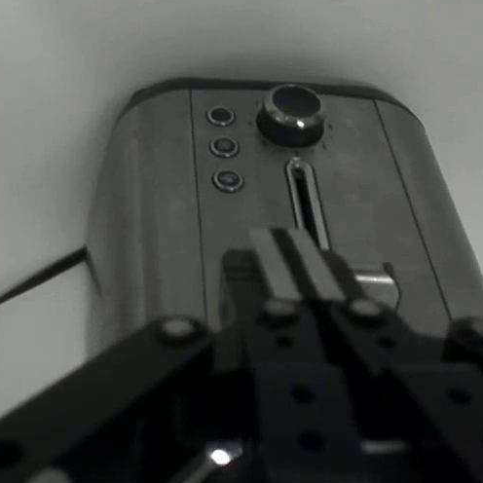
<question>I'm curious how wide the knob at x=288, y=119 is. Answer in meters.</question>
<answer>roughly 0.026 m</answer>
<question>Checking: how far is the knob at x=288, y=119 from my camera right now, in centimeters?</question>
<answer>28.5 cm.</answer>
